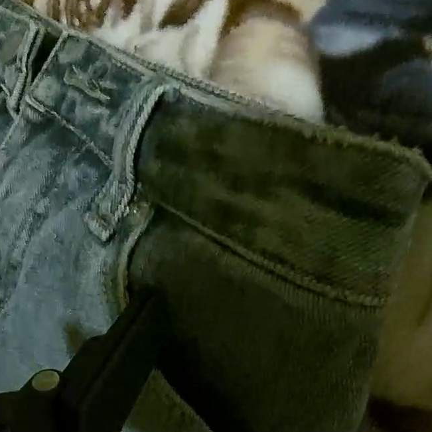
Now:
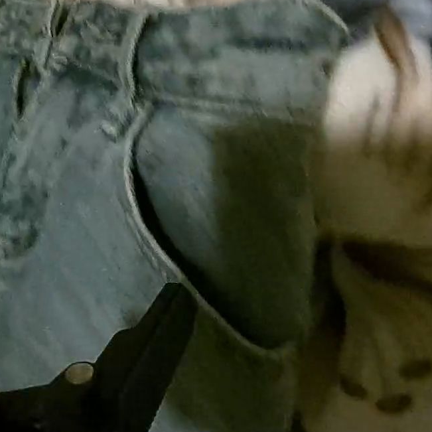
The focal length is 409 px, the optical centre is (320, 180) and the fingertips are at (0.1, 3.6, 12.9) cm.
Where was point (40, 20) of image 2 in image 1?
[16, 46]
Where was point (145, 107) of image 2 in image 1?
[143, 211]
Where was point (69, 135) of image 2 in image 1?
[43, 207]
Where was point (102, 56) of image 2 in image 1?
[89, 118]
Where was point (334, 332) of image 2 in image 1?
out of view
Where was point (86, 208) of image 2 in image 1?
[66, 309]
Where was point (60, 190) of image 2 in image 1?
[32, 275]
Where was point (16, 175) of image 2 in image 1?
out of view
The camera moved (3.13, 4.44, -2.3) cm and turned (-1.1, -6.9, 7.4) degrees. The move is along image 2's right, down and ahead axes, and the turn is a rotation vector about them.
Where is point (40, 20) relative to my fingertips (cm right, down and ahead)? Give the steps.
In image 1: (16, 46)
Lens distortion: too large to triangulate
Depth by eye ≈ 18.7 cm
Right of the camera ≈ -16.6 cm
Down from the camera ≈ -9.5 cm
Offset = (right, down, depth) - fingertips = (-16.6, -9.5, 18.7) - (0.1, 3.6, 12.9) = (-16.7, -13.1, 5.8) cm
Between the fingers? no
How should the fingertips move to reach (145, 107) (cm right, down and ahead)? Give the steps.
In image 1: (143, 211)
Lens distortion: too large to triangulate
Depth by eye ≈ 16.1 cm
Right of the camera ≈ -7.5 cm
Down from the camera ≈ -3.1 cm
Offset = (right, down, depth) - fingertips = (-7.5, -3.1, 16.1) - (0.1, 3.6, 12.9) = (-7.6, -6.7, 3.2) cm
Between the fingers? no
